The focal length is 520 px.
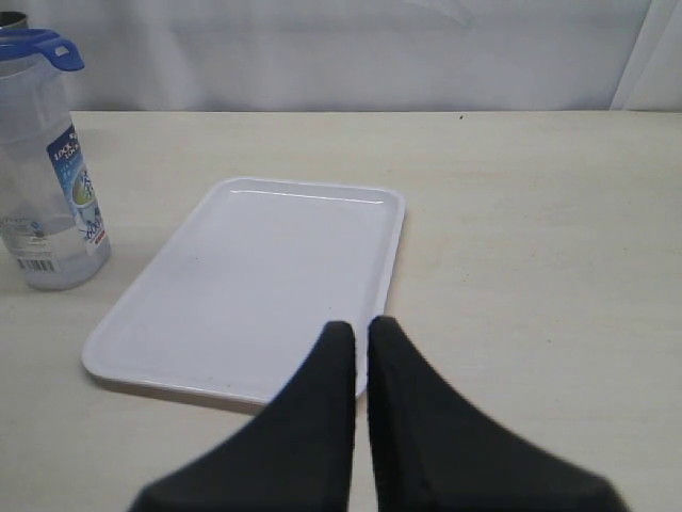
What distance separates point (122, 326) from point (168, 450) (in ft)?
0.38

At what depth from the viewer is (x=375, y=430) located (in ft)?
0.34

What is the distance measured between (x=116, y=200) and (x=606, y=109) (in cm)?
61.2

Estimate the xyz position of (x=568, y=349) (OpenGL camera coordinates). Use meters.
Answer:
(0.155, -0.078, -0.360)

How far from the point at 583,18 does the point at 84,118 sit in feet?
2.13

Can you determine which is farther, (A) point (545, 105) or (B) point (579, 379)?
(A) point (545, 105)

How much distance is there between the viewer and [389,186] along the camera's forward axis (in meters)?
0.55

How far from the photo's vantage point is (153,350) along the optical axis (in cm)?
36.6

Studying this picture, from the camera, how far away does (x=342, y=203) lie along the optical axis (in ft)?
1.71

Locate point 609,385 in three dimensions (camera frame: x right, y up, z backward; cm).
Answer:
(17.0, -9.5, -33.4)

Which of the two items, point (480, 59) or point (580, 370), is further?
point (480, 59)

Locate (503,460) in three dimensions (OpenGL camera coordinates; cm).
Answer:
(1.9, -2.6, -6.1)

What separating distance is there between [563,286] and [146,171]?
44.3 cm

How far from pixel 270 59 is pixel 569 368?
0.53m

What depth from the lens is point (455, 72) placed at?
681 mm

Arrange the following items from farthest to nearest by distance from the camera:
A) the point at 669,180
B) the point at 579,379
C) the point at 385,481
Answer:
the point at 669,180 → the point at 579,379 → the point at 385,481

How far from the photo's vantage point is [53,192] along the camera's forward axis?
0.39 meters

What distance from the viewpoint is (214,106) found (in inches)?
29.04

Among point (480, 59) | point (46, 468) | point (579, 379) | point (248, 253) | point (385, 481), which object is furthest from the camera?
point (480, 59)

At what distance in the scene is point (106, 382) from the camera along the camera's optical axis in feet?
1.14

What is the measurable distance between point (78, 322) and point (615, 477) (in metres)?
0.36

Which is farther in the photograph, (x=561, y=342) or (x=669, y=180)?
(x=669, y=180)

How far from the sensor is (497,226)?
481 mm
